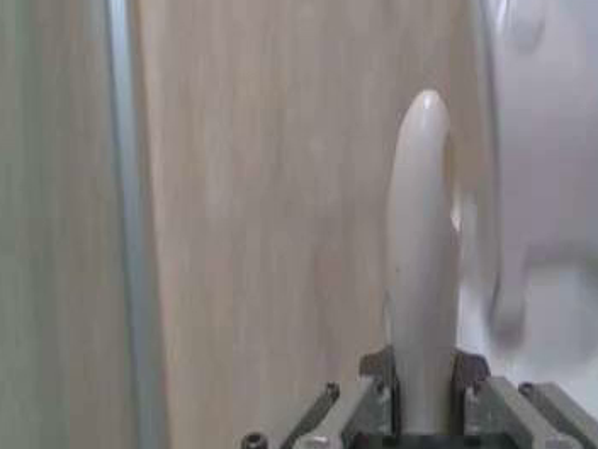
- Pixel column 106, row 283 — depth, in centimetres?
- 72.2 cm from the camera.
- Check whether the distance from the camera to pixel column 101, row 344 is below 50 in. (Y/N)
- Y.
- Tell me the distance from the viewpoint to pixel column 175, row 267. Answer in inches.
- Pixel column 175, row 267 sits about 30.4 in away.
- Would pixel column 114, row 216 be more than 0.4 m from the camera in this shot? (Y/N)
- Y.
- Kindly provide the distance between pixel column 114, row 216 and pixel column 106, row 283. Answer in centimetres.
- 6.1 cm or so.
